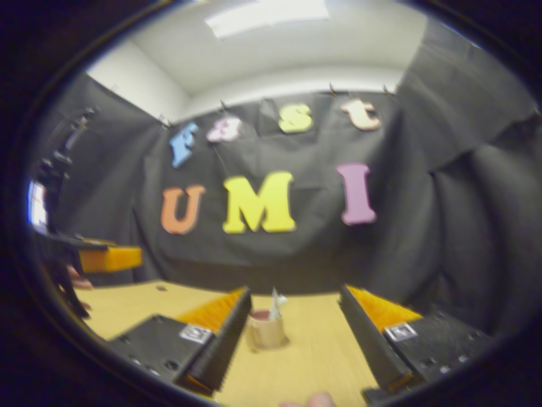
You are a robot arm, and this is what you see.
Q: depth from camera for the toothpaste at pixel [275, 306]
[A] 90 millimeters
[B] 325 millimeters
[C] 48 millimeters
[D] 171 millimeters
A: [B] 325 millimeters
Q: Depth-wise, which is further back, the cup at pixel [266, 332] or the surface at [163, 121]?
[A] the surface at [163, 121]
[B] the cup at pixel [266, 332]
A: [A] the surface at [163, 121]
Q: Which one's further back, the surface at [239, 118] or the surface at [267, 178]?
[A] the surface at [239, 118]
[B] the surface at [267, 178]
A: [A] the surface at [239, 118]
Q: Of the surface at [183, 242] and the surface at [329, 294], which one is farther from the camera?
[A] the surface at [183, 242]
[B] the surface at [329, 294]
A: [A] the surface at [183, 242]
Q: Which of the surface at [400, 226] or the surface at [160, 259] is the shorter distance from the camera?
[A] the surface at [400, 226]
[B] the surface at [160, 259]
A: [A] the surface at [400, 226]
